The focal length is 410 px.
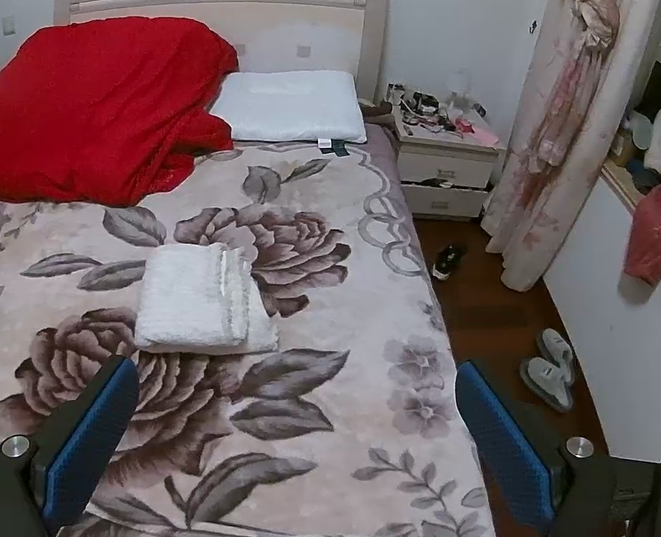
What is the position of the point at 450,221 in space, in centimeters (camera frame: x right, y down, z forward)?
(54.1, -20.5, 177.3)

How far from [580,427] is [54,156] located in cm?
185.7

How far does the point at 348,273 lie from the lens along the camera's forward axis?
0.955 metres

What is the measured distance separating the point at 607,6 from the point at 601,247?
76.6 centimetres

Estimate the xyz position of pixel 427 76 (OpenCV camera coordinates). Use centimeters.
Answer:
(42.0, -79.8, 155.7)

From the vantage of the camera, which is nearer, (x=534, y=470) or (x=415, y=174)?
(x=534, y=470)

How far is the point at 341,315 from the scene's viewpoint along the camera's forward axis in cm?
86.8

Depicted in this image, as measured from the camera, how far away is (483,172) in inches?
62.02

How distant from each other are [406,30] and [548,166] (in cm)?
76.3

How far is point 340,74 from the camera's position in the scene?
4.677ft

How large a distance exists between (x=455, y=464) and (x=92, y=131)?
1196mm

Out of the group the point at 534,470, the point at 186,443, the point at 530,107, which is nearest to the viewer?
the point at 534,470

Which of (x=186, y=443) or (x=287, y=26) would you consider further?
(x=287, y=26)

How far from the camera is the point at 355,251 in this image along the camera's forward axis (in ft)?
3.312

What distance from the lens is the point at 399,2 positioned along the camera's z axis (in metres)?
1.335

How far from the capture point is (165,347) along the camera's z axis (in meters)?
0.710

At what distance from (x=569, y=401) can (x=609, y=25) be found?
117.9 centimetres

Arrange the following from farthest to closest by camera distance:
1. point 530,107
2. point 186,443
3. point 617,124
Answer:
1. point 530,107
2. point 617,124
3. point 186,443

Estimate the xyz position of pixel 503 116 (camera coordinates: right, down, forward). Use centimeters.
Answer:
(82.9, -69.5, 171.4)

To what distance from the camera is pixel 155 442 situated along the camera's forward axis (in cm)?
61.3

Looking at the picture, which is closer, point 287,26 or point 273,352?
point 273,352

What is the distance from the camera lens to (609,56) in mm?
880

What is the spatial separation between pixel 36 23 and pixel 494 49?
200.2cm
